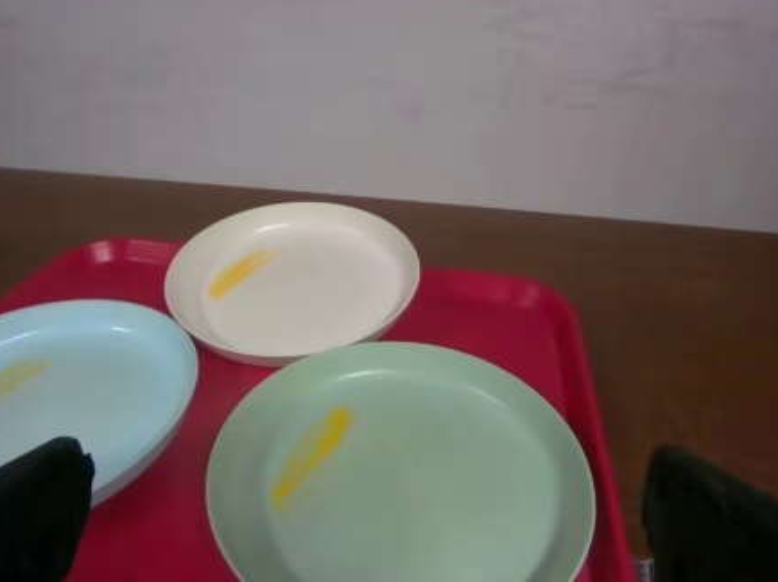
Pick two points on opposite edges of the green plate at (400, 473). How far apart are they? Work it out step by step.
True size: about 19.1 cm
Opposite edges: (210, 462), (585, 462)
Size in the image = 585 - 210 = 375 px
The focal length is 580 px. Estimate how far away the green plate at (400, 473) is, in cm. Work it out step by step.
Distance = focal length * true size / size in the image = 580 * 19.1 / 375 = 29.5 cm
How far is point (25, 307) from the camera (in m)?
0.425
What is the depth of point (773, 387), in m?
0.370
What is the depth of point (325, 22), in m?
0.561
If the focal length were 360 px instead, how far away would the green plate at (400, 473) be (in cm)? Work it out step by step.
Distance = focal length * true size / size in the image = 360 * 19.1 / 375 = 18.3 cm
